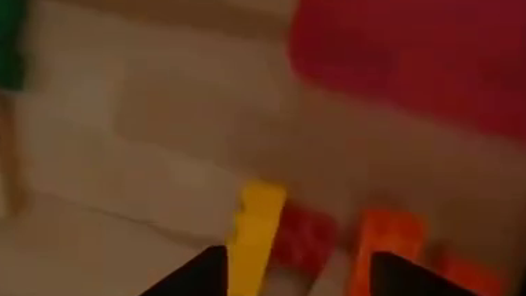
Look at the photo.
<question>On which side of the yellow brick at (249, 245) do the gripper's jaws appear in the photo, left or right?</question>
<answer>Right</answer>
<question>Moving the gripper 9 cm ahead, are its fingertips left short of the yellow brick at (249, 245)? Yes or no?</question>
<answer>Yes</answer>
